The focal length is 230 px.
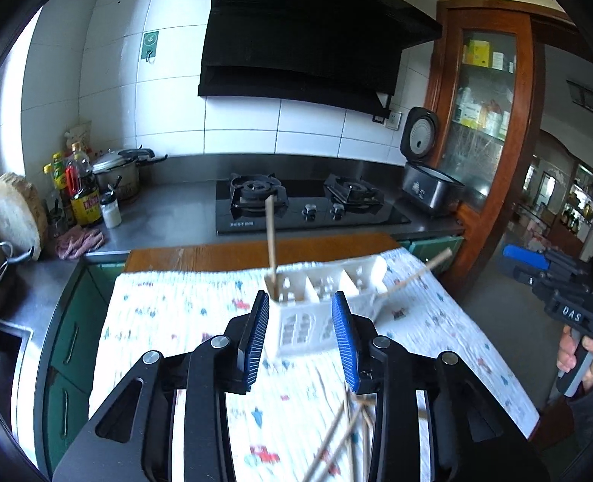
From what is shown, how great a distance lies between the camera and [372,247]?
669 millimetres

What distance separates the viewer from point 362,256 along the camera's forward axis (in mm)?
625

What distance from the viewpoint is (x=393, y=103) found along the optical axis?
1.030 metres

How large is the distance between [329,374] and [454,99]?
4.641 feet

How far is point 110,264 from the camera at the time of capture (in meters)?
0.520

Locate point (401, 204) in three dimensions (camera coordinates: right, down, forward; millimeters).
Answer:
(505, -176, 1034)

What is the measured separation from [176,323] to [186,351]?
6.3 cm

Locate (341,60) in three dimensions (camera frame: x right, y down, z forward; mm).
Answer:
(187, -771, 765)

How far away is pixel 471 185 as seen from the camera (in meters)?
0.966

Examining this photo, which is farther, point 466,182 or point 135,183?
point 466,182

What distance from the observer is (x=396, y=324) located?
42.3 centimetres

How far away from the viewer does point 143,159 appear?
0.742m

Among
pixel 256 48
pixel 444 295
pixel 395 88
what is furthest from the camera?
pixel 395 88

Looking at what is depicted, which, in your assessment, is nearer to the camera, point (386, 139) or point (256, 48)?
point (256, 48)

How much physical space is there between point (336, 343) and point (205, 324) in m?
0.232

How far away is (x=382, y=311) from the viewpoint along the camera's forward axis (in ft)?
1.485

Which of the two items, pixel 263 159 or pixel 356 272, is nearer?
pixel 356 272

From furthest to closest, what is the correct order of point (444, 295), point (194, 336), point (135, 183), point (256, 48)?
point (135, 183) → point (256, 48) → point (444, 295) → point (194, 336)

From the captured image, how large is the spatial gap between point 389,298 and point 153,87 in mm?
1139

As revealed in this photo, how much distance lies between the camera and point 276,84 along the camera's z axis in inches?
31.55

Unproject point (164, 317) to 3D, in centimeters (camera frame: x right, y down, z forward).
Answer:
(-24.7, 14.4, 37.1)

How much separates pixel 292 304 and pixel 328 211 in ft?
2.043

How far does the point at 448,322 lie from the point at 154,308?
0.631 meters
